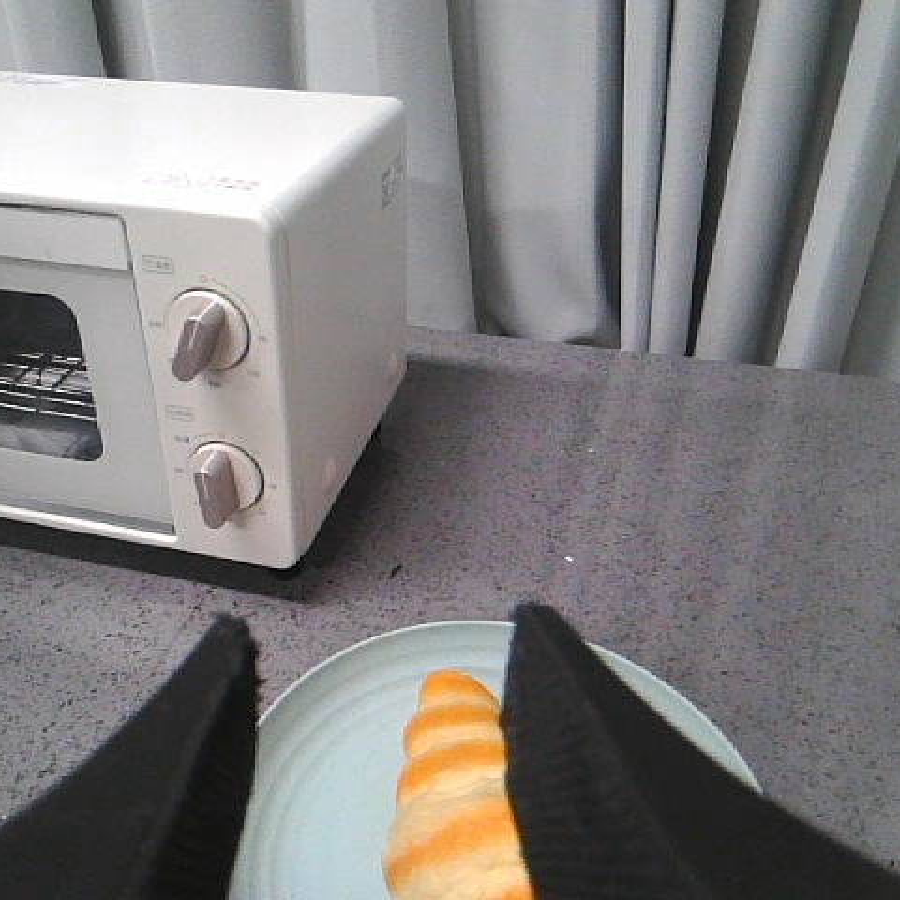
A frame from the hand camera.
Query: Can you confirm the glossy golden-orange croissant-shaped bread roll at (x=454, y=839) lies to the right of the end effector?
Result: yes
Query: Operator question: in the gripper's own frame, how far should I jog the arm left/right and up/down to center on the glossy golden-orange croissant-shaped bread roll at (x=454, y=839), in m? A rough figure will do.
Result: right 0.02 m and down 0.16 m
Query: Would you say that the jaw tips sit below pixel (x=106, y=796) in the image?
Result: no
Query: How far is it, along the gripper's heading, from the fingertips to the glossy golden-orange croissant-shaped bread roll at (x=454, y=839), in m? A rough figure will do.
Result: 0.14 m
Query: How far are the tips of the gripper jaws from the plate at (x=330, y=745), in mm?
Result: 282 mm
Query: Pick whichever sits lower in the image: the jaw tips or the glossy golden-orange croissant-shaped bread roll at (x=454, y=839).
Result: the glossy golden-orange croissant-shaped bread roll at (x=454, y=839)
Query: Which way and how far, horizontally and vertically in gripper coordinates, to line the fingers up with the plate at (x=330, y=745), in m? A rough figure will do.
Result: left 0.02 m and down 0.18 m
